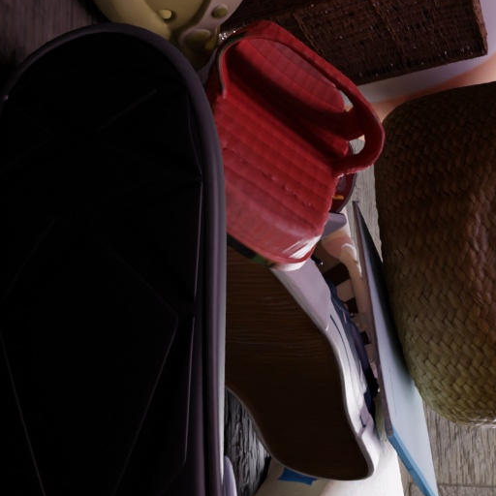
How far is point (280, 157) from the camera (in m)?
0.579
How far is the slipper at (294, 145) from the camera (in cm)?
47.9
